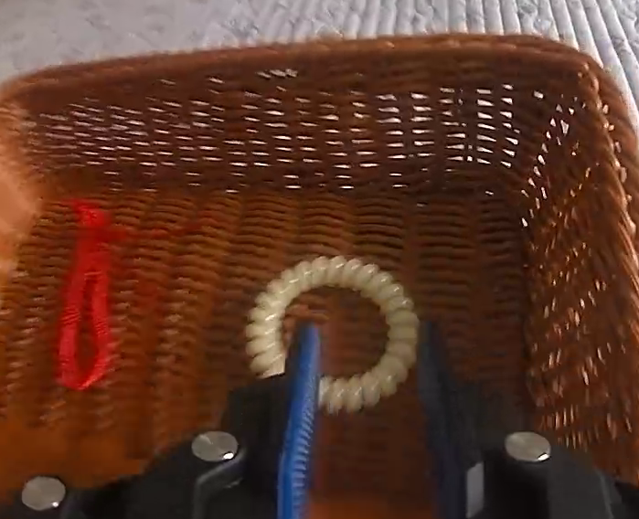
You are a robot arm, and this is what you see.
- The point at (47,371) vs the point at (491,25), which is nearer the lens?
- the point at (47,371)
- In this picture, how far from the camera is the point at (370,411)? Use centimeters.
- 17.4 centimetres
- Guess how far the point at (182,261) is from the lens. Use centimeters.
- 22.4 centimetres
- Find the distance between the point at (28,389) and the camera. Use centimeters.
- 20.5 centimetres
